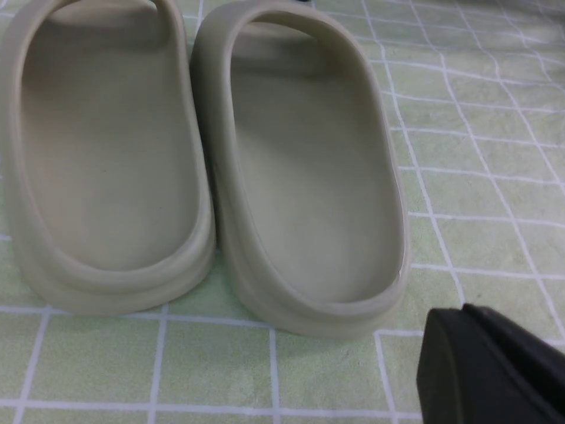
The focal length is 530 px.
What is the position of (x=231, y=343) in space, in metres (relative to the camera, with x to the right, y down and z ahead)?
(-0.022, 0.055, 0.223)

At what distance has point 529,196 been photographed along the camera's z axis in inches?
13.09

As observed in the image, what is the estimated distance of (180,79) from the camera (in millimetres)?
278

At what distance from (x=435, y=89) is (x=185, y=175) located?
23.3 cm

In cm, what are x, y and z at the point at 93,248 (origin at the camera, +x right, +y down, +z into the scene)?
(-8.2, 1.6, 22.8)

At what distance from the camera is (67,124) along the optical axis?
0.277 metres

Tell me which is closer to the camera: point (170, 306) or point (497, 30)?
point (170, 306)

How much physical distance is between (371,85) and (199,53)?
0.323 ft

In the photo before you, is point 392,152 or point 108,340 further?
point 392,152

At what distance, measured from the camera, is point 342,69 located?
0.303 m

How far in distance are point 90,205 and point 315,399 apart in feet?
0.437

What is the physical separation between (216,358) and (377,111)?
0.497 ft

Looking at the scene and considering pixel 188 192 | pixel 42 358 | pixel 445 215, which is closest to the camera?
pixel 42 358

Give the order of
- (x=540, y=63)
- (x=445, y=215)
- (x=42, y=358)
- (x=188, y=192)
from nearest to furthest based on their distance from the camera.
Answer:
(x=42, y=358), (x=188, y=192), (x=445, y=215), (x=540, y=63)

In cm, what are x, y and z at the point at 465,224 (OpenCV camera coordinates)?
(10.2, 0.7, 30.4)

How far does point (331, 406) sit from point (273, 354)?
3.1 cm

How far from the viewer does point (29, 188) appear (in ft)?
0.703

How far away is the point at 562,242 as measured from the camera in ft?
1.013

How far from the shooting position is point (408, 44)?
0.446m

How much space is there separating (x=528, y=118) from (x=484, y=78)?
54 millimetres

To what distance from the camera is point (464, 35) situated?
0.479 meters

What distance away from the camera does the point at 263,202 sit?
26.2cm

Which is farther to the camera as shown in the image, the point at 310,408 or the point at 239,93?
the point at 239,93
